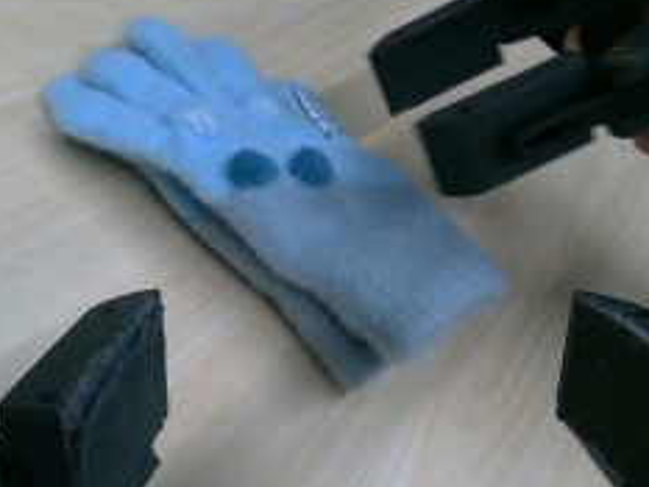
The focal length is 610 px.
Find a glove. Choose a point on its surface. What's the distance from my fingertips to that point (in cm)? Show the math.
Where the fingertips would meet: pixel (366, 326), depth ≈ 11.2 cm
Glove: pixel (279, 210), depth ≈ 15.5 cm
Ahead = object depth - fingertip depth = 15.5 - 11.2 = 4.3 cm
Right of the fingertips ≈ -1.8 cm
Down from the fingertips ≈ -2.7 cm
Total distance = √(ahead² + right² + down²) = √(4.3² + (-1.8)² + (-2.7)²) = 5.4 cm
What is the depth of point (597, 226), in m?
0.291
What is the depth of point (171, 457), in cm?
13.2
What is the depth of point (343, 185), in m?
0.173
